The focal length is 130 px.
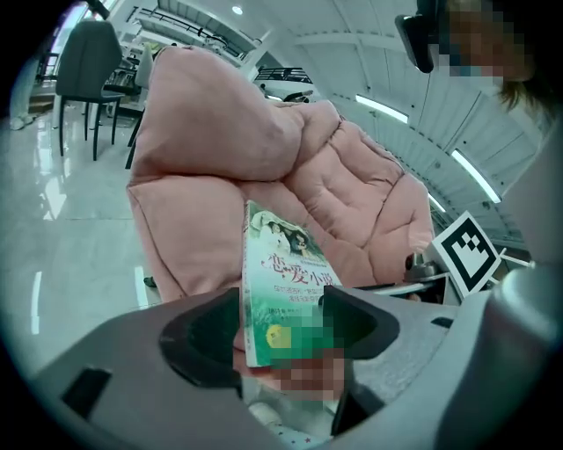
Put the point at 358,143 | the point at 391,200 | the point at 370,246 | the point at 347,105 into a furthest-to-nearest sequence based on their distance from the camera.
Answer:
the point at 347,105, the point at 358,143, the point at 391,200, the point at 370,246

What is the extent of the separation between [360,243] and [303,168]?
0.315 meters

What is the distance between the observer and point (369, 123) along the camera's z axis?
259.1 cm

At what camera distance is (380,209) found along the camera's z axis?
0.424m

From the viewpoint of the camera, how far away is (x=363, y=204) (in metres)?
0.440

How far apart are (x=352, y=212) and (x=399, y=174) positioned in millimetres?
327

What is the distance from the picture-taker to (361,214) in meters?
0.426

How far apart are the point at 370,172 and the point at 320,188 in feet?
0.765

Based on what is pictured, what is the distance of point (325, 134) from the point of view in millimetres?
467

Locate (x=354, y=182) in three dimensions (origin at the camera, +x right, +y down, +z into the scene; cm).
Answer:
(27.8, -15.7, 47.6)

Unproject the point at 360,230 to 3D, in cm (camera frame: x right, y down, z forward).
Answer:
(25.2, 2.8, 40.0)

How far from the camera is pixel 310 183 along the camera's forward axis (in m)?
0.444

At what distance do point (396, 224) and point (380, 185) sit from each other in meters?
0.198

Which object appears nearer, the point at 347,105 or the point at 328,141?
the point at 328,141

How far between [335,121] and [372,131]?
3.861 metres

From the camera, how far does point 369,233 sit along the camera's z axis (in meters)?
0.387

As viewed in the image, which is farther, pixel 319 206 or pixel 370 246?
pixel 319 206

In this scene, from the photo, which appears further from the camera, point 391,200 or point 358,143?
point 358,143

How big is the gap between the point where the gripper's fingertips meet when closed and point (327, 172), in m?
0.461

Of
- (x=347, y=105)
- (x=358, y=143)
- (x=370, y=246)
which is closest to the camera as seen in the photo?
(x=370, y=246)

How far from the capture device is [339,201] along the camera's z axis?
456mm

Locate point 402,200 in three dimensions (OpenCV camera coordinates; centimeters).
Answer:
(43.9, -7.9, 39.1)

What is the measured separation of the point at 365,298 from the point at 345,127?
0.649 meters

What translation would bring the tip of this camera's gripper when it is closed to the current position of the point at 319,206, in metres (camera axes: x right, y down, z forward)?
(0.114, -0.107, 0.323)

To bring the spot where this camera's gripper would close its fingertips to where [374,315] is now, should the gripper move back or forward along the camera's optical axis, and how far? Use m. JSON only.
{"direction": "back", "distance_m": 0.066}

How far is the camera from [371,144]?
45.1 cm
